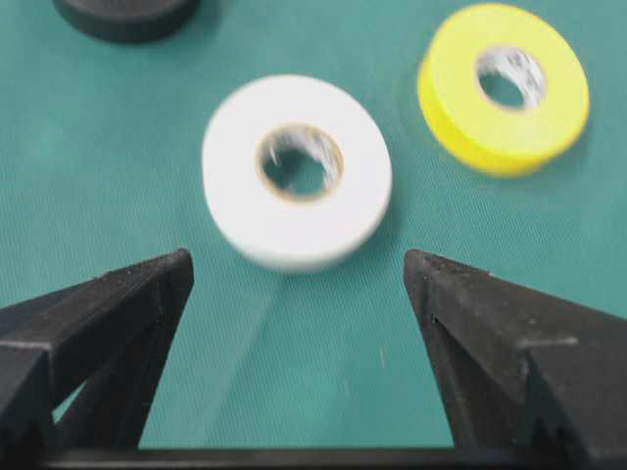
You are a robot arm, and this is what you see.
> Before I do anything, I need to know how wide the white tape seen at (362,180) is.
Approx. 8 cm.
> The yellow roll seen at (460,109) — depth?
Approx. 28 cm.
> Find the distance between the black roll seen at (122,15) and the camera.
Approx. 27 cm.
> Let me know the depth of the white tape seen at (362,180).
Approx. 26 cm.
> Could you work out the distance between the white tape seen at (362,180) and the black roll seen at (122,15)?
Approx. 12 cm.
